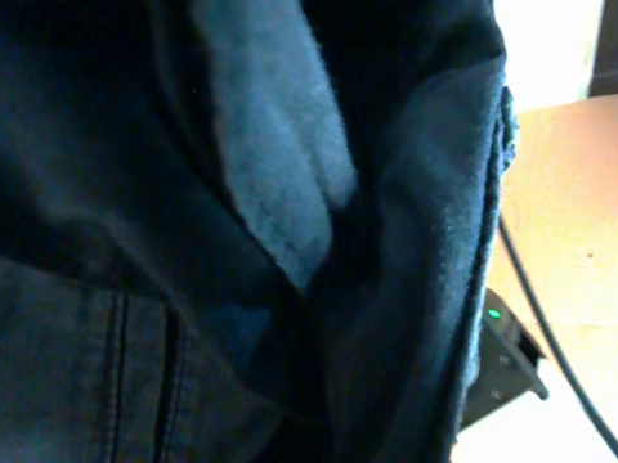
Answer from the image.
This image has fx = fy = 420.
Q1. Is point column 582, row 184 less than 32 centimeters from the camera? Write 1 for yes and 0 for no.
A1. 0

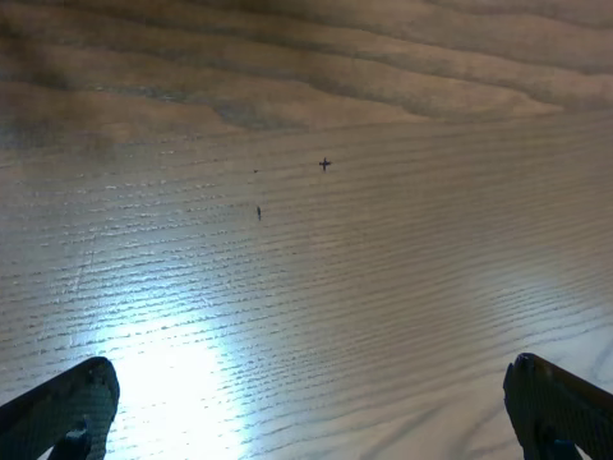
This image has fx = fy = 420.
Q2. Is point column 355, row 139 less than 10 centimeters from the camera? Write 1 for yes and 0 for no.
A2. 0

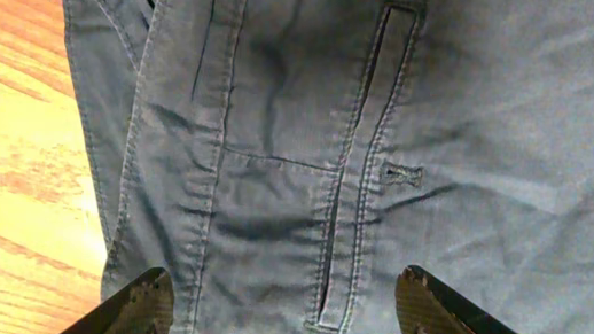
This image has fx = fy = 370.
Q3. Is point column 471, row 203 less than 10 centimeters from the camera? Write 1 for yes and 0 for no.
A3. 0

